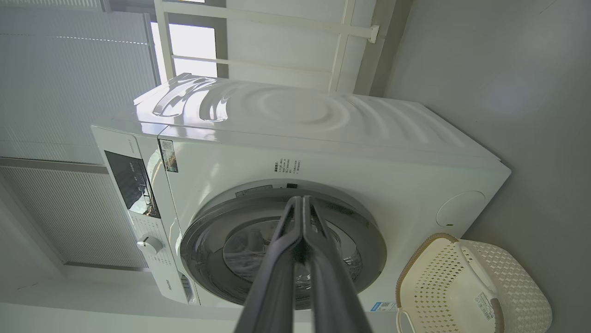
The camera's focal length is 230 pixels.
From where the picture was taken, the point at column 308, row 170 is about 41.8 centimetres away.
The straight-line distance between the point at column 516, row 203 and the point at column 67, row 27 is 181.9 centimetres.
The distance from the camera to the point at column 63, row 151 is 141.1 centimetres.
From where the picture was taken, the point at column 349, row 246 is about 49.5 centimetres away.
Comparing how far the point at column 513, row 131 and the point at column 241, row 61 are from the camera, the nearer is the point at column 513, row 131.
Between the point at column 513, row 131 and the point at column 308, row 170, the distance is 44.3 centimetres.
